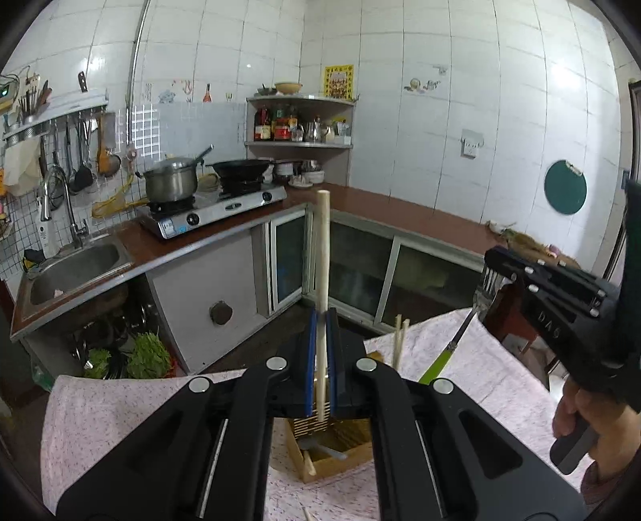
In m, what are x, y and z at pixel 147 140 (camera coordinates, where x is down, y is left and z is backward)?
(-0.594, 0.891, -0.939)

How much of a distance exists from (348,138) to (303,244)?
2.697ft

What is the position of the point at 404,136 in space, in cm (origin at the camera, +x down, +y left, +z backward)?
(-77.6, -54.3, -141.0)

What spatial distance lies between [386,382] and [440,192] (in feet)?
5.266

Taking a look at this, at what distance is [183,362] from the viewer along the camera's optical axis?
2.989 ft

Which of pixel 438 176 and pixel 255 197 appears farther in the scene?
pixel 438 176

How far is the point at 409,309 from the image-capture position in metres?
1.231

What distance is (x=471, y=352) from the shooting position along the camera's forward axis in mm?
452

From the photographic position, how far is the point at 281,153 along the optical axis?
1699 millimetres

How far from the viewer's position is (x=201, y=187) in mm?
1206

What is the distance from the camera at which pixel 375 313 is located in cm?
137.1

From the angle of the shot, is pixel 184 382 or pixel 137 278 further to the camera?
pixel 137 278

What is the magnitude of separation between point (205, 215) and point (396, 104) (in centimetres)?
133.9

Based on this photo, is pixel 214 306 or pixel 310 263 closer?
pixel 214 306

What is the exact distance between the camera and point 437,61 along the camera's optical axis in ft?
3.485

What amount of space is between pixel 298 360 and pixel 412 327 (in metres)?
0.511

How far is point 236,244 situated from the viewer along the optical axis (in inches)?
43.11

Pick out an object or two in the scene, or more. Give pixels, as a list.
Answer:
- wooden utensil box (333, 449)
- pink flowered tablecloth (120, 417)
- fork (461, 333)
- pale wooden chopstick (323, 249)
